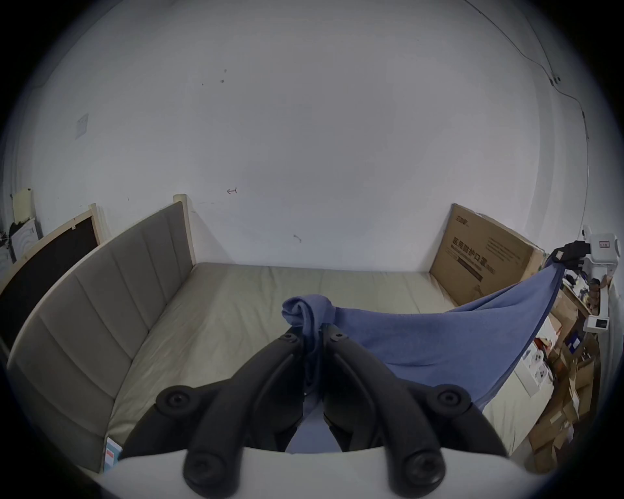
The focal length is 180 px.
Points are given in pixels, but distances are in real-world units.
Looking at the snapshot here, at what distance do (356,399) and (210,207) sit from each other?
0.953 meters

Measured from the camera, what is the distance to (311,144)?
728 millimetres

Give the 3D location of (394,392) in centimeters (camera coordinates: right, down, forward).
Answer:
(2.8, 4.9, 4.7)

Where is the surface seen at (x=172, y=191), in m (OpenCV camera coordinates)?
(-0.715, -0.302, 0.739)

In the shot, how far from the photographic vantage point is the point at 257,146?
2.323ft

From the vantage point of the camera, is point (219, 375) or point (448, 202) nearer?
point (219, 375)

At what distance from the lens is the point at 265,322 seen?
631 millimetres

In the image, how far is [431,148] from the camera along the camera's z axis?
74.7 centimetres

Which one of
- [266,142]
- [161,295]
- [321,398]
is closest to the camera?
[321,398]

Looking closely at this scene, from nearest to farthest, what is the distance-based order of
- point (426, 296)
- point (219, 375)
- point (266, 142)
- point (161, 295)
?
point (219, 375) → point (161, 295) → point (266, 142) → point (426, 296)

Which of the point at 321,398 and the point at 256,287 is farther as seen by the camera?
the point at 256,287

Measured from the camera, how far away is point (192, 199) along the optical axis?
77.5cm

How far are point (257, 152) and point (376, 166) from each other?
1.814 ft

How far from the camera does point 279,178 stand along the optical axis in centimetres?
78.7

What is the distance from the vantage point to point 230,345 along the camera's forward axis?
0.516m

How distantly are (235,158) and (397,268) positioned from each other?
107.5cm

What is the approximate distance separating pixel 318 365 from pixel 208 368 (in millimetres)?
546

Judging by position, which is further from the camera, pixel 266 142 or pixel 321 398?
pixel 266 142

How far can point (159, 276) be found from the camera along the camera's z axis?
56.9 centimetres

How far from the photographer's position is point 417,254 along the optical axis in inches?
41.16

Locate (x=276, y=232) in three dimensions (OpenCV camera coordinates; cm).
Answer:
(-18.0, -9.1, 90.3)

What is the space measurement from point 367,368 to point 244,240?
92.7 cm

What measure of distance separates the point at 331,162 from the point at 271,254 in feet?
1.788
